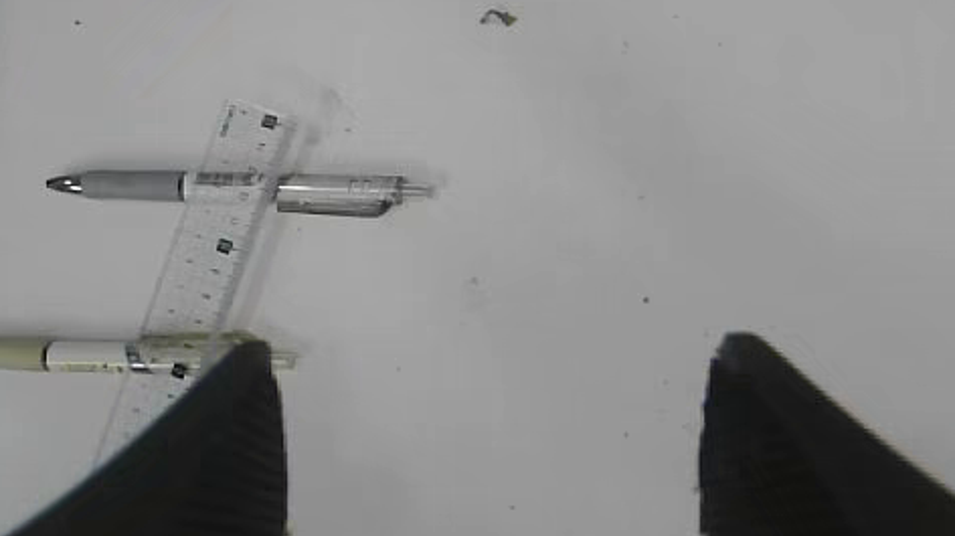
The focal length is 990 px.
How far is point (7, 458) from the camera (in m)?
0.397
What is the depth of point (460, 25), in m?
0.382
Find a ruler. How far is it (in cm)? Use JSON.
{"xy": [215, 237], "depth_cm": 37.7}
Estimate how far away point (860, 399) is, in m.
0.364
